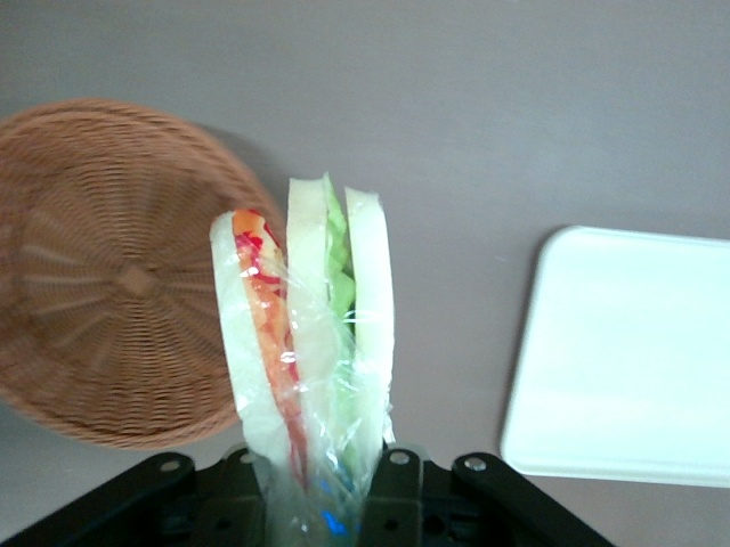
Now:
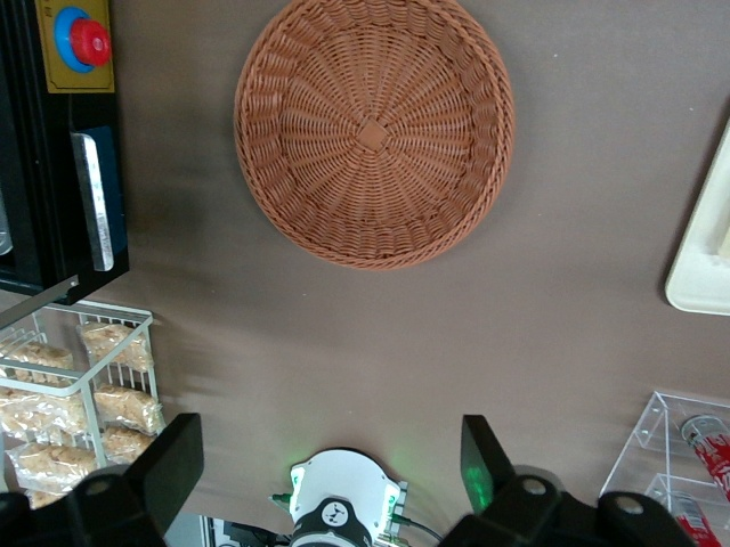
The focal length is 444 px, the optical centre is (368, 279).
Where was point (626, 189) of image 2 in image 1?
[446, 340]
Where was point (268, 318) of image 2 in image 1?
[18, 505]
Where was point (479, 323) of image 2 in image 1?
hidden
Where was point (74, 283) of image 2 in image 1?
out of view
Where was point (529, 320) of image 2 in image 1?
hidden
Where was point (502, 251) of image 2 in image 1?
hidden
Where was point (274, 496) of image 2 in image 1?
out of view
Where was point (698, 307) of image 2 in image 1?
[538, 464]
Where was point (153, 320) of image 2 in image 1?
out of view
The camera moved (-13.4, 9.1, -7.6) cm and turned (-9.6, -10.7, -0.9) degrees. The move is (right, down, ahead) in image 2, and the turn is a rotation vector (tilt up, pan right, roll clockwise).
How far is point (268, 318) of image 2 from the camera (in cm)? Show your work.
Same point in image 1: (18, 505)
Lens distortion: small
Without the rotation = (18, 505) rotated by (9.6, 10.7, 0.9) degrees = (150, 395)
Parallax in x = 150 − 268 = -118 px
Pixels from centre = 150 − 368 = -218 px
Depth = (focal length × move right − pixels from centre × move ahead) ÷ parallax = (444 × (-13.4) − (-218) × (-7.6)) ÷ (-118) = (-5949.6 − 1656.8) ÷ (-118) = -7606.4 ÷ (-118) = 64.5 cm
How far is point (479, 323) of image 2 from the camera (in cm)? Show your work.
Same point in image 1: hidden, so can't triangulate
Depth by eye ≈ 59.6 cm
